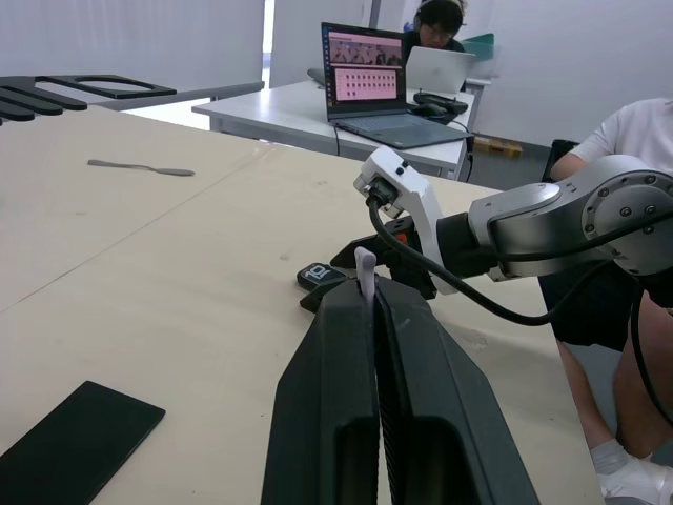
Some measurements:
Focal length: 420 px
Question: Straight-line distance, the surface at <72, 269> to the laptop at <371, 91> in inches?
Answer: 40.6 inches

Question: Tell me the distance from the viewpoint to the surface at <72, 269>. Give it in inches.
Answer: 13.4 inches

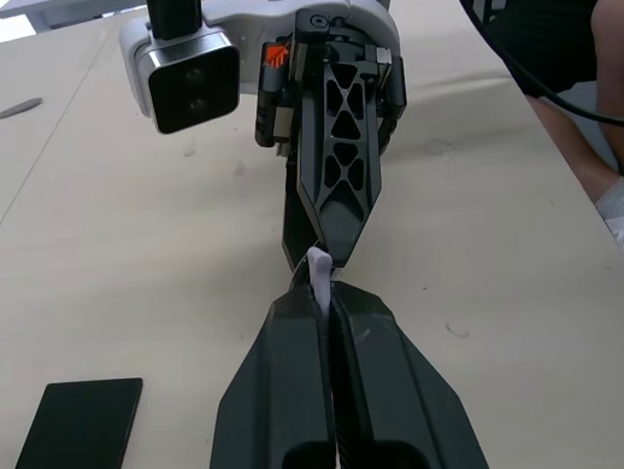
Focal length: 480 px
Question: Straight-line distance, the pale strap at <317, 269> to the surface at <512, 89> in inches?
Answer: 12.5 inches

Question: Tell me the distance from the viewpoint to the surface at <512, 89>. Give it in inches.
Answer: 13.9 inches

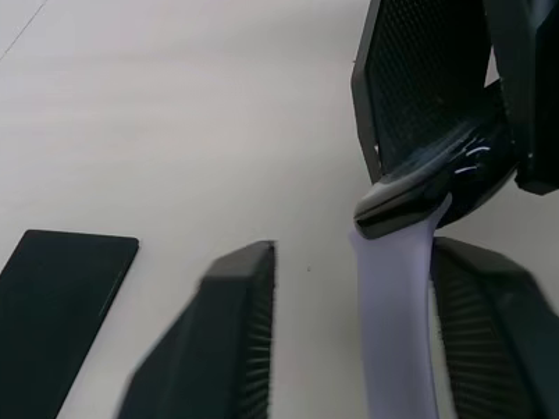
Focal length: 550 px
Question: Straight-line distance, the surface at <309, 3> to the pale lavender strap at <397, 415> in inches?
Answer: 9.5 inches

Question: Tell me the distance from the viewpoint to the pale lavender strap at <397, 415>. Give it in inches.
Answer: 3.7 inches

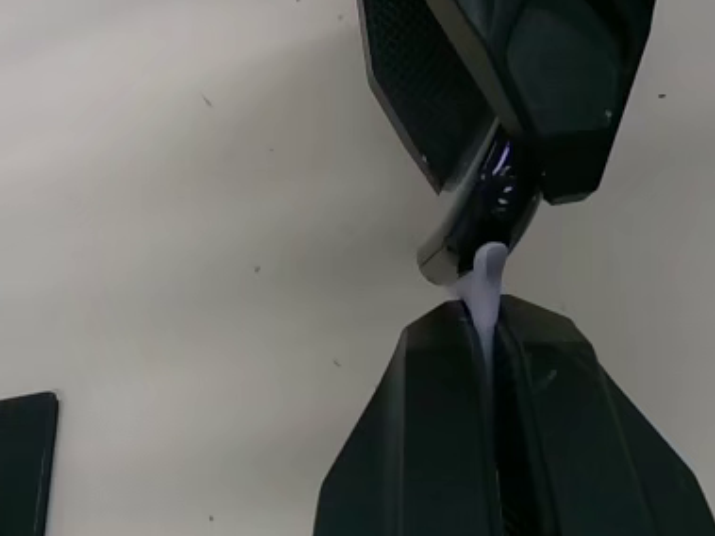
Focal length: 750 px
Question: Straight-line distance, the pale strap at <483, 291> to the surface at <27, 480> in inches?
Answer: 5.6 inches

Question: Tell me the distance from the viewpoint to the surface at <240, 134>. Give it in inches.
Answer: 8.0 inches

